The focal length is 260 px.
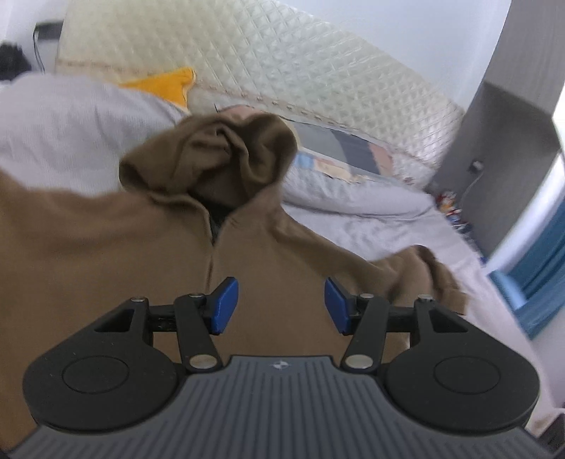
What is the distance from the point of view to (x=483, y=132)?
1.127 m

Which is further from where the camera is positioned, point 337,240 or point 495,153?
point 495,153

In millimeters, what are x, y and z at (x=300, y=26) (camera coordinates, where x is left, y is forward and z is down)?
(-60, 724, -671)

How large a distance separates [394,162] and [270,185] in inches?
34.16

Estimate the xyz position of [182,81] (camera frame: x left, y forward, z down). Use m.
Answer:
(0.314, 0.704, -0.445)

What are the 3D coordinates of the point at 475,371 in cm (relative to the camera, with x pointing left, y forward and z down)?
(-4.8, 4.5, 3.7)

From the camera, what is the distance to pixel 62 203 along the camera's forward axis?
310mm

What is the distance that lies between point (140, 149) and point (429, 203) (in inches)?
37.24

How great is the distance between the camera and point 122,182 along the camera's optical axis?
43.4cm

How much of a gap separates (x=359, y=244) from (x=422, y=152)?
78.5 cm

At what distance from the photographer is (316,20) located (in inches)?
28.41

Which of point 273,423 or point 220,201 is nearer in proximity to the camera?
point 273,423

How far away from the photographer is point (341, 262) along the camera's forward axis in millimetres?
456

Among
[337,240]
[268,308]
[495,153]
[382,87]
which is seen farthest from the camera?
[495,153]

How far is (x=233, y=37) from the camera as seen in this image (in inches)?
27.68

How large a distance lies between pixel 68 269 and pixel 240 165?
0.322 metres

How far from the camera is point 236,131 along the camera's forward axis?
0.436 m

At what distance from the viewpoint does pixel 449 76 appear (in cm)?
95.2

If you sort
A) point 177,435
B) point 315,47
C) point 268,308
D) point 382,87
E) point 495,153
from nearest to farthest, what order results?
point 177,435 → point 268,308 → point 315,47 → point 382,87 → point 495,153

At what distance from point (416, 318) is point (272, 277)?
340 millimetres

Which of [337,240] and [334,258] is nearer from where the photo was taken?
[334,258]

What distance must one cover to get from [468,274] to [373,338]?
2.810 ft

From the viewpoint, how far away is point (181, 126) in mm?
402
